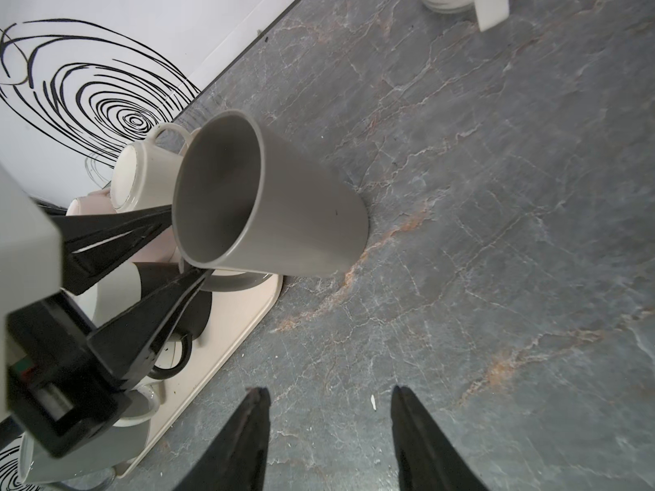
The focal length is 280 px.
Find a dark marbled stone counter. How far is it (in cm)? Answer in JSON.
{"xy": [541, 213], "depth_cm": 15.6}
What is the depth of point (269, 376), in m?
0.252
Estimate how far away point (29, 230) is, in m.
0.064
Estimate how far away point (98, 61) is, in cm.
39.4
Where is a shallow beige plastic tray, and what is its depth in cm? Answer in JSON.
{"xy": [243, 323], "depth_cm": 27.8}
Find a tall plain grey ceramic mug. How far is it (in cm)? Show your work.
Position in the image: (299, 213)
Endpoints: (265, 272), (278, 135)
Apparent size = sqrt((278 - 265)**2 + (272 - 135)**2) = 138 px
Real size ~ 7.0 cm
Depth = focal length * real size / apparent size = 280 * 7.0 / 138 = 14.2 cm
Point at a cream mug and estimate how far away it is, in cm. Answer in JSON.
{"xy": [137, 178], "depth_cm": 28.3}
